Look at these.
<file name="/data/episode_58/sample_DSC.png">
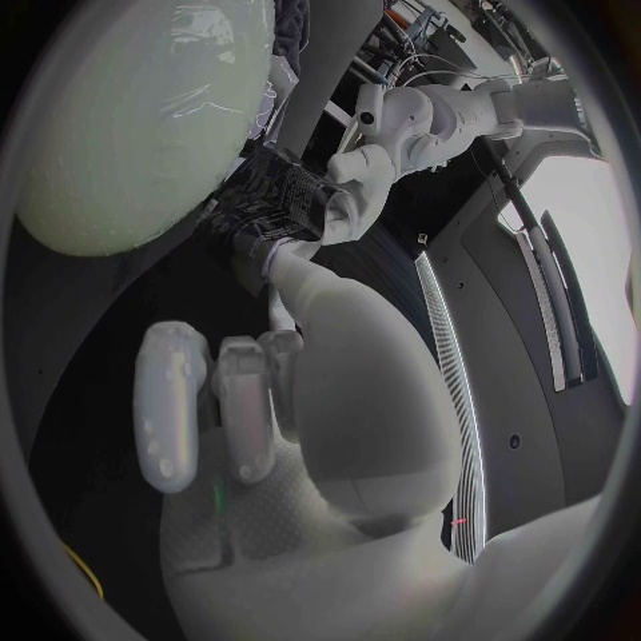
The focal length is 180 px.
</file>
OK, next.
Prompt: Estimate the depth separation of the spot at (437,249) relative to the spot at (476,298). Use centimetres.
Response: 86 centimetres

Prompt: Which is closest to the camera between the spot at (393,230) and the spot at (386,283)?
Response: the spot at (386,283)

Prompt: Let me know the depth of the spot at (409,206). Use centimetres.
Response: 225 centimetres

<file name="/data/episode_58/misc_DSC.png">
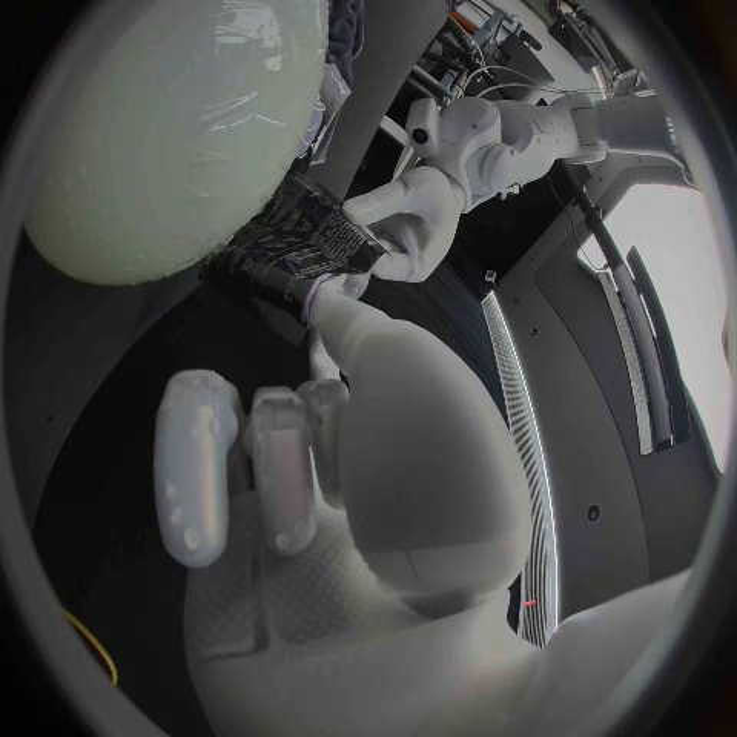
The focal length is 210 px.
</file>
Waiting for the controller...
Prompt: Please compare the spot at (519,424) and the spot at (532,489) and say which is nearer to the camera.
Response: the spot at (532,489)

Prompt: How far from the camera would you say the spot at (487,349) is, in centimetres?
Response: 187 centimetres

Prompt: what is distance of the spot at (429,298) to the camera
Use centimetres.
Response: 152 centimetres

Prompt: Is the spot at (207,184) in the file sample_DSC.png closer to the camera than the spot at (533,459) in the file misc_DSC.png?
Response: yes

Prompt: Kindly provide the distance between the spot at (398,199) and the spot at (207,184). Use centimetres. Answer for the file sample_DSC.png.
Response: 288 centimetres

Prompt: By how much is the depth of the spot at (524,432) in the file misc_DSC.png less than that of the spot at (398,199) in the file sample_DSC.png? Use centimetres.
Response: 98 centimetres

